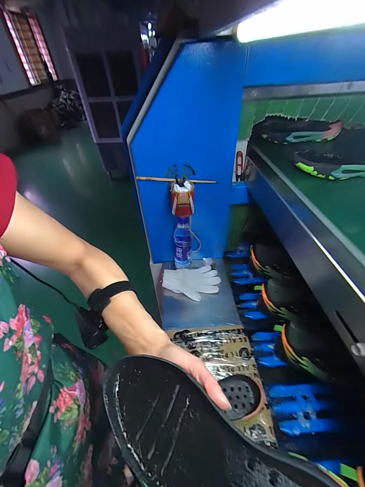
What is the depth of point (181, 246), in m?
0.716
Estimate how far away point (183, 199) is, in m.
0.588
